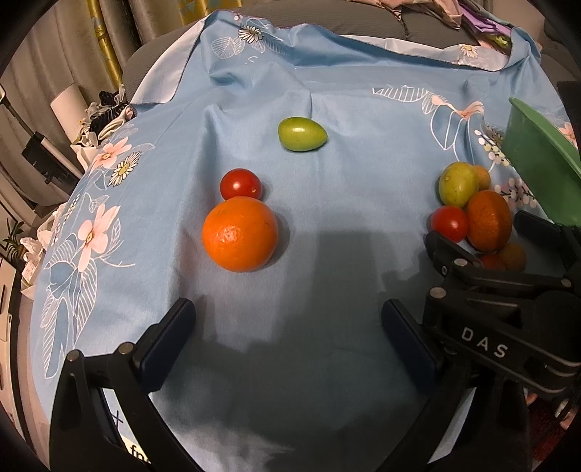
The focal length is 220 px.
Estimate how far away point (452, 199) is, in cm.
12.6
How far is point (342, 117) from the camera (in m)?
0.209
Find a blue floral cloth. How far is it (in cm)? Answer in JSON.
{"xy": [326, 203], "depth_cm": 15.8}
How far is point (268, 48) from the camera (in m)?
0.357
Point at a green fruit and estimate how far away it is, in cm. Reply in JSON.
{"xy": [301, 133], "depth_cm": 17.4}
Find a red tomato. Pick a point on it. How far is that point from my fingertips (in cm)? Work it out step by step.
Where the fingertips would meet: at (290, 296), depth ≈ 13.1 cm
Red tomato: at (241, 183), depth ≈ 14.7 cm
Ahead = object depth - fingertip depth = 14.7 - 13.1 = 1.6 cm
Right of the fingertips ≈ -3.4 cm
Down from the fingertips ≈ -7.2 cm
Distance = sqrt(ahead^2 + right^2 + down^2) = sqrt(1.6^2 + (-3.4)^2 + (-7.2)^2) = 8.1 cm
